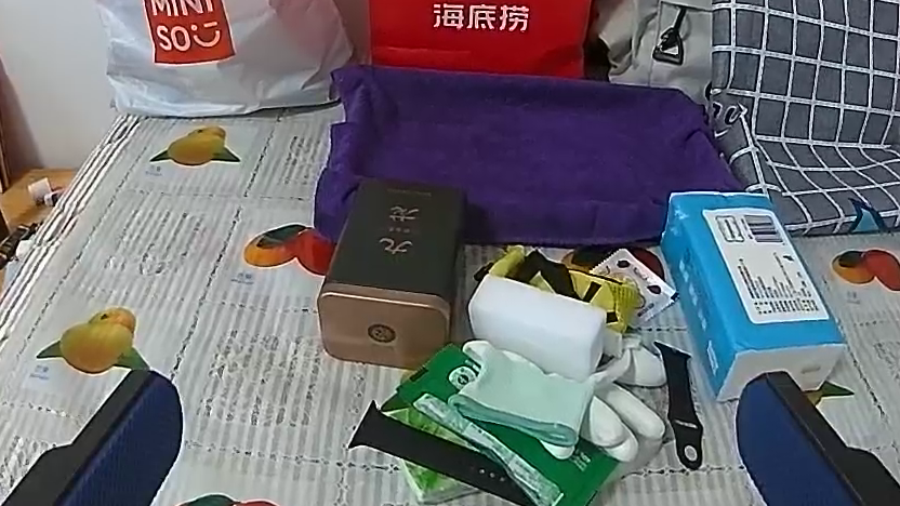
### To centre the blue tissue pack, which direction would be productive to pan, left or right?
right

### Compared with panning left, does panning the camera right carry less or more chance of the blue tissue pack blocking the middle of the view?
more

